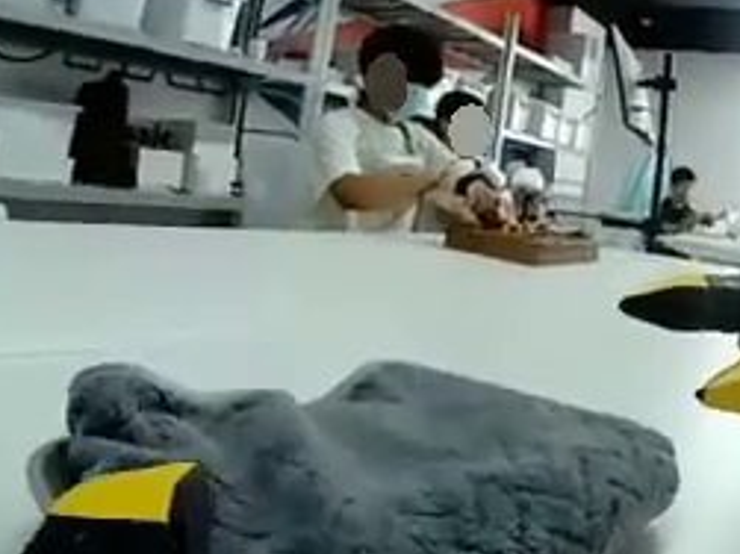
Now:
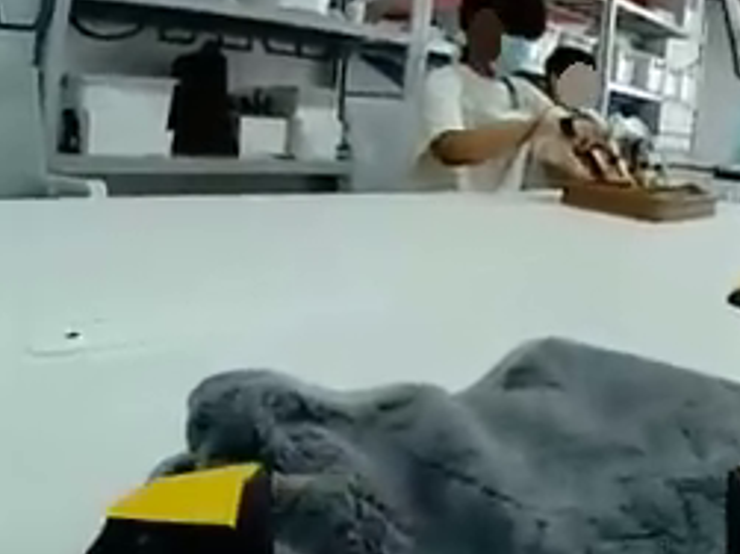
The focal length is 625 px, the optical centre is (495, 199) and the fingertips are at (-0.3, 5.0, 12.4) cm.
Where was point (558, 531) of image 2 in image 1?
[361, 506]
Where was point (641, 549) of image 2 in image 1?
[430, 524]
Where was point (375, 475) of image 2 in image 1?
[222, 459]
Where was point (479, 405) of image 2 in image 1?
[319, 411]
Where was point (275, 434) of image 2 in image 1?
[136, 417]
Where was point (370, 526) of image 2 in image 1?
[209, 496]
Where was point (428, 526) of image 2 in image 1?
[263, 500]
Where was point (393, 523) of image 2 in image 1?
[228, 494]
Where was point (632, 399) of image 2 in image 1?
[458, 412]
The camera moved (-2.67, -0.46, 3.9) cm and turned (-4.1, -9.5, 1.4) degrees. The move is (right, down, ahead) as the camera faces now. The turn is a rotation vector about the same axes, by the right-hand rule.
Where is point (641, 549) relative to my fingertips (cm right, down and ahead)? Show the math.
Match in image 1: (430, 524)
Lens distortion: too large to triangulate
Depth by eye ≈ 14.6 cm
Right of the camera ≈ 3.9 cm
Down from the camera ≈ 9.4 cm
Offset = (right, down, depth) - fingertips = (3.9, 9.4, 14.6) - (-0.3, 5.0, 12.4) = (4.2, 4.4, 2.2) cm
Would closing now pinch that exact spot? no
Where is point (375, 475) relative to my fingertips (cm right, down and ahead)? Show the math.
Match in image 1: (222, 459)
Lens distortion: too large to triangulate
Depth by eye ≈ 17.5 cm
Right of the camera ≈ -3.6 cm
Down from the camera ≈ 8.4 cm
Offset = (right, down, depth) - fingertips = (-3.6, 8.4, 17.5) - (-0.3, 5.0, 12.4) = (-3.3, 3.4, 5.1) cm
Would closing now pinch that exact spot? no
